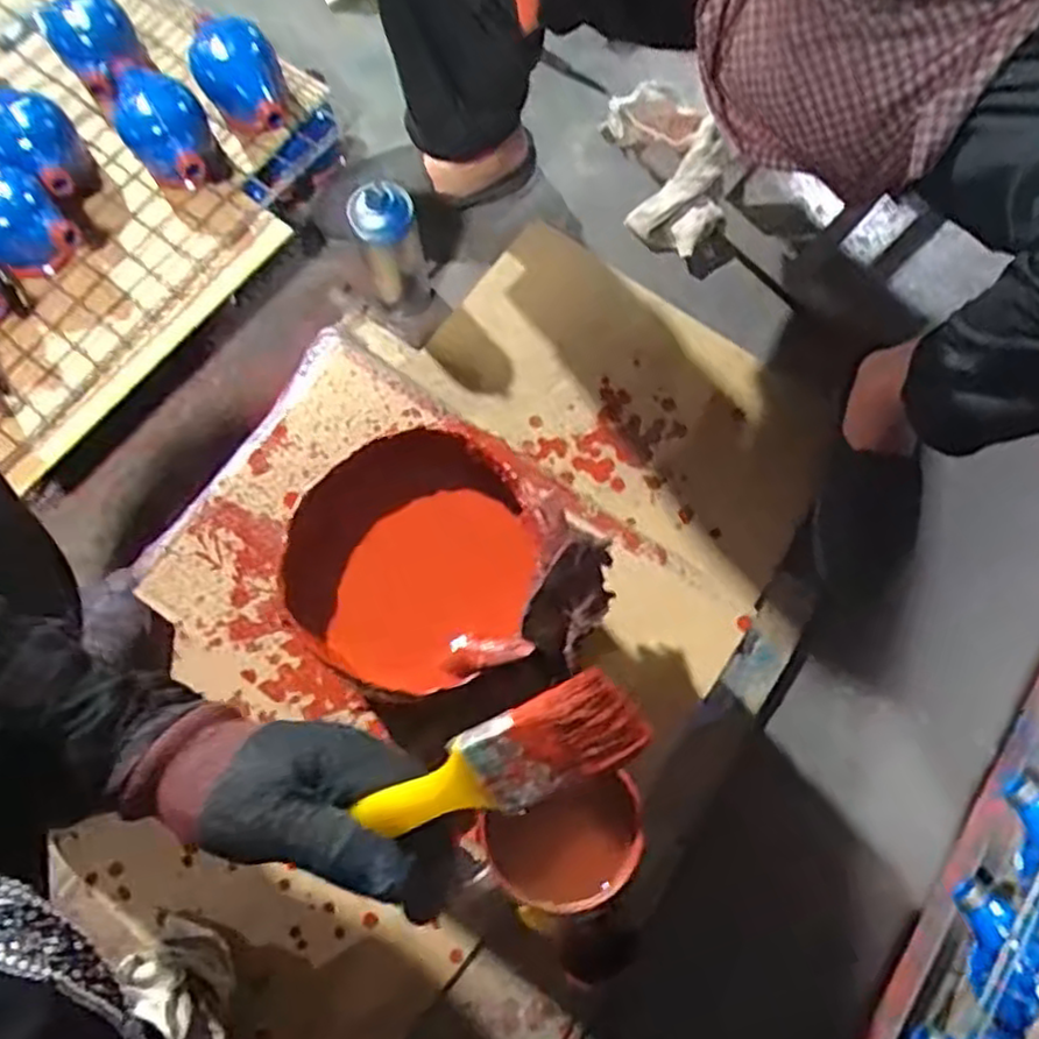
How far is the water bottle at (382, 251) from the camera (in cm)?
86.0
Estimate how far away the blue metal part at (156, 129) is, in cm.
81.2
